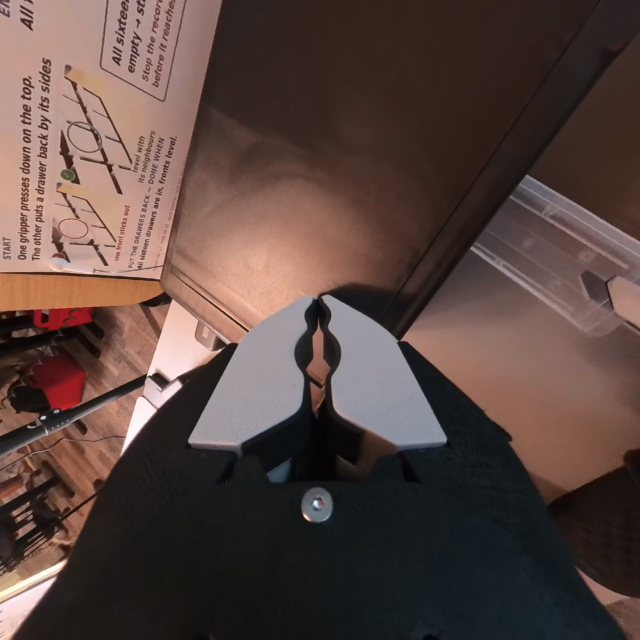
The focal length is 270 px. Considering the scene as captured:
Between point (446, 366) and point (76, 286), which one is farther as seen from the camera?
point (446, 366)

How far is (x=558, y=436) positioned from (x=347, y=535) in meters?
0.387

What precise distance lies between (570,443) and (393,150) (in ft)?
1.246

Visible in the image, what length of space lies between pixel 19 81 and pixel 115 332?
85.31 inches

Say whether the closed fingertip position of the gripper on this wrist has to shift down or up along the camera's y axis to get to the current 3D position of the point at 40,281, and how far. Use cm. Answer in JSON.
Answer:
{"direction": "up", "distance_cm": 1.9}

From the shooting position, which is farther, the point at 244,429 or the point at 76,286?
the point at 76,286

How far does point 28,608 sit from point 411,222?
3.680 feet

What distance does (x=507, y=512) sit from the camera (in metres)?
0.052

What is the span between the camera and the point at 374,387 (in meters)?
0.078

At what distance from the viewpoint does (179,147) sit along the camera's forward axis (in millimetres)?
198

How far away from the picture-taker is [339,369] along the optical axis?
0.276 ft

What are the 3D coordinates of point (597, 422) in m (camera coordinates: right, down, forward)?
(0.298, 0.110, 0.288)

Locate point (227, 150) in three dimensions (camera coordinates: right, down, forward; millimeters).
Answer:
(-50, -92, 146)

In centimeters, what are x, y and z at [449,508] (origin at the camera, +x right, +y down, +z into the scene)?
(2.4, 3.4, 4.9)

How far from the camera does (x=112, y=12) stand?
13.9 cm

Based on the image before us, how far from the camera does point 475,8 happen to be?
0.306ft

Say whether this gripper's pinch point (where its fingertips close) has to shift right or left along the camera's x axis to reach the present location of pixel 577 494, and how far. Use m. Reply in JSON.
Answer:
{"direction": "right", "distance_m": 0.295}

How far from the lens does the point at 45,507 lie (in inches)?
122.32

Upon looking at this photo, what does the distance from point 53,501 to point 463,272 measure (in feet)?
16.004

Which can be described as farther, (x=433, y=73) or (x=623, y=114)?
(x=623, y=114)

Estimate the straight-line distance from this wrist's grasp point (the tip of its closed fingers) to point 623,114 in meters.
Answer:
0.316

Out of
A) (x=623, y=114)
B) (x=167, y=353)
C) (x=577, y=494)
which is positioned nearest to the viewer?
(x=623, y=114)

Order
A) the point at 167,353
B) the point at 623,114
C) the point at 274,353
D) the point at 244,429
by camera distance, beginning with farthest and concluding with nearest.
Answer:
1. the point at 167,353
2. the point at 623,114
3. the point at 274,353
4. the point at 244,429

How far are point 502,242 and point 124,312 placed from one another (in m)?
2.119

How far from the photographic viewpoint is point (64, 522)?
10.317 feet

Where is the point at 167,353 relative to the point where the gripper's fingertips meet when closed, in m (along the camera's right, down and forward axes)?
(-0.314, 0.079, 0.410)

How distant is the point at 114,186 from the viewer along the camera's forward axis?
0.190 m
